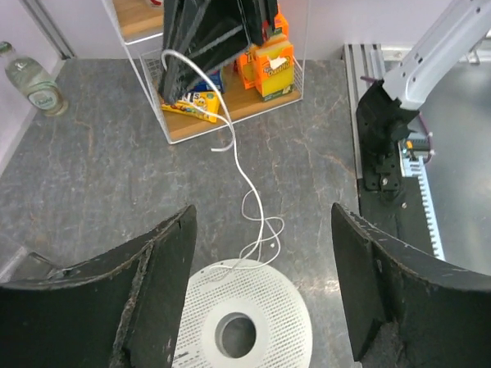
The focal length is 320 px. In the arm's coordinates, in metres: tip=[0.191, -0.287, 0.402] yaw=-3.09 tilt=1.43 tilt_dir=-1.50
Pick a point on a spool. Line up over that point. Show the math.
Spool: pixel (271, 302)
Where the gripper would land: (287, 316)
Gap right in the picture: about -0.020 m
Gap up in the picture: about 0.018 m
Picture right, in the arm's axes = (cos(yaw), sin(yaw)) = (cos(-3.09), sin(-3.09)) = (-0.999, -0.052)
Picture up, in the arm's axes = (-sin(yaw), cos(yaw)) = (0.052, -0.999)
Move = gap right * picture right + gap up * picture up = -0.020 * (-0.999, -0.052) + 0.018 * (0.052, -0.999) = (0.021, -0.017) m
Goal = tip + move = (0.191, -0.287) + (0.021, -0.017) = (0.212, -0.304) m
Distance to move = sqrt(0.021^2 + (-0.017)^2) = 0.027 m
Lined up to begin with (within 0.02 m)? 0.027 >= 0.02, so no
